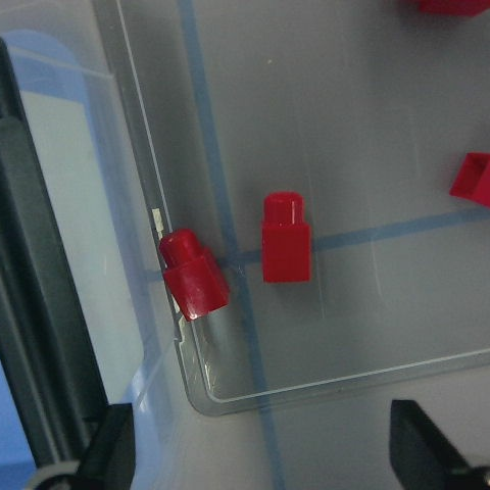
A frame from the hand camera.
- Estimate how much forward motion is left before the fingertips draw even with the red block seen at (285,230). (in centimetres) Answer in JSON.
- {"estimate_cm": 14.9}
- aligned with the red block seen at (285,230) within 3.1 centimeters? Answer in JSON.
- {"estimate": false}
